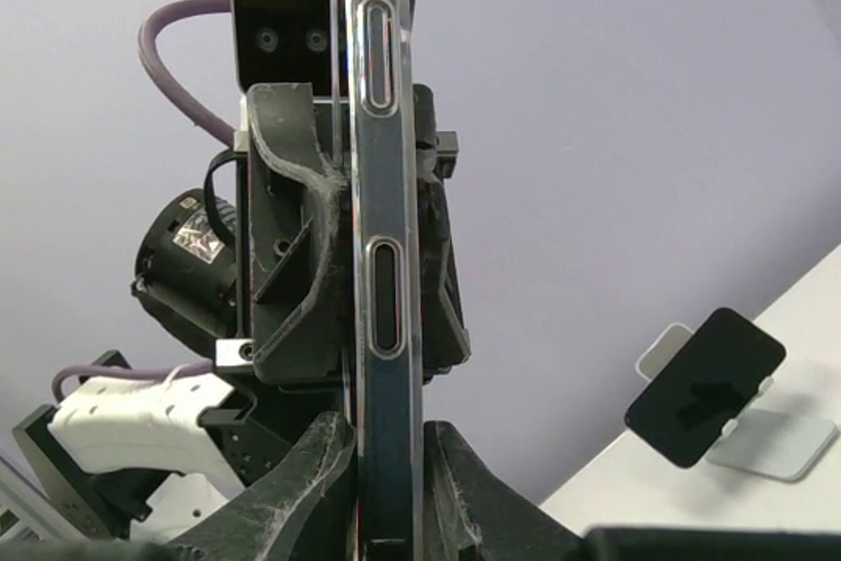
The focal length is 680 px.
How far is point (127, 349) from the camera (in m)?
0.734
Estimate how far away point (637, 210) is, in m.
0.786
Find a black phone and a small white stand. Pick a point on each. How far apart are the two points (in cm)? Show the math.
Black phone: at (701, 391), depth ≈ 57.9 cm
Small white stand: at (776, 443), depth ≈ 57.7 cm
Difference across the image ≈ 7.8 cm
Depth difference = 57.9 - 57.7 = 0.2 cm
Straight-line distance = sqrt(difference across the image^2 + depth difference^2) = sqrt(7.8^2 + 0.2^2) = 7.8 cm
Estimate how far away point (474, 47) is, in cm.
73.3
